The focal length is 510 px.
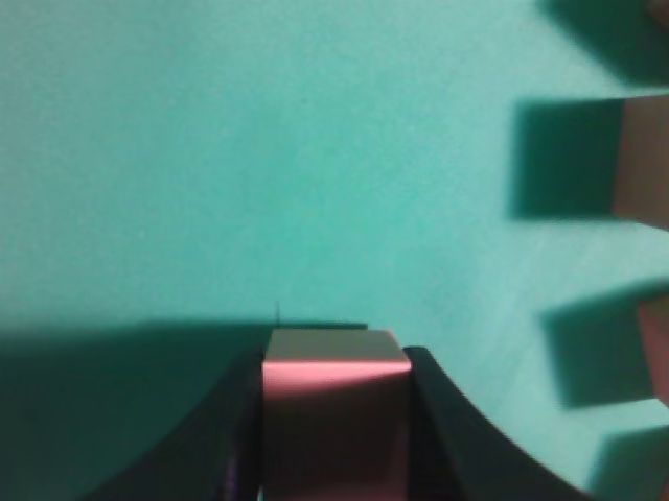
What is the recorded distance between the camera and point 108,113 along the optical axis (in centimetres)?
12.9

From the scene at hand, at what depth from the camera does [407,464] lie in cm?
9.1

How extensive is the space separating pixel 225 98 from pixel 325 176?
0.104ft

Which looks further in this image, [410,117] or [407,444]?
[410,117]

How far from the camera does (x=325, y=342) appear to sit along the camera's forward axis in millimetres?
122

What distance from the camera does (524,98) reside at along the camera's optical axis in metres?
0.128

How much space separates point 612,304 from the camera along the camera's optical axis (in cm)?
14.0

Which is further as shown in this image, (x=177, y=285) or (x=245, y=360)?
(x=177, y=285)

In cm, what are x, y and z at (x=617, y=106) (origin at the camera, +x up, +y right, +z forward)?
(3.1, 7.0, 12.9)

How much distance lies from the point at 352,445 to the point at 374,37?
0.308ft

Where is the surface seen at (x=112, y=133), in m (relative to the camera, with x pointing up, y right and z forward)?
(0.025, -0.057, 0.130)

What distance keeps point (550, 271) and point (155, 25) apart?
119mm

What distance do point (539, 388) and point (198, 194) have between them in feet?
0.354

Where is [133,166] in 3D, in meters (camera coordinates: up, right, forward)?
(0.017, -0.052, 0.132)

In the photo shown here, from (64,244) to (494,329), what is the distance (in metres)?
0.117

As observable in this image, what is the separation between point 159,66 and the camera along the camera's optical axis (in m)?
0.127

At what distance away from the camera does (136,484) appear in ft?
0.220

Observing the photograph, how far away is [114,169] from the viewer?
13.2 cm

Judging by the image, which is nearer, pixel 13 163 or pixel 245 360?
pixel 245 360

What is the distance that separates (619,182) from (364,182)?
0.064 meters

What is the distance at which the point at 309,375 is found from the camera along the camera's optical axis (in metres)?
0.106
